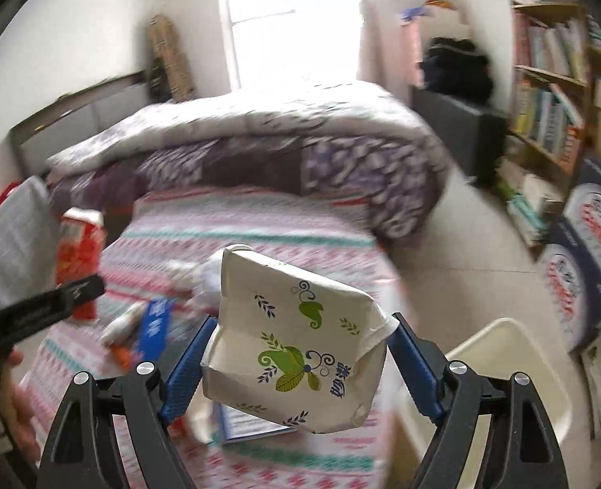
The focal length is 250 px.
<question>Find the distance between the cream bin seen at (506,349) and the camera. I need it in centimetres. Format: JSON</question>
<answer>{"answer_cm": 25.2}</answer>
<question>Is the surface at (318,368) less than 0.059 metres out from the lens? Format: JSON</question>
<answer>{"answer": false}</answer>
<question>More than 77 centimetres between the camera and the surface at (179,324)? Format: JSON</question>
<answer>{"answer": false}</answer>
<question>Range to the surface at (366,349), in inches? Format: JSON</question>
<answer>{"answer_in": 3.6}</answer>
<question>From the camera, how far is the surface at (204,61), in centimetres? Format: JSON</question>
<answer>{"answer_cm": 203.8}</answer>
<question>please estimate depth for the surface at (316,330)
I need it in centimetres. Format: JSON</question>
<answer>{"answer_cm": 9.6}</answer>
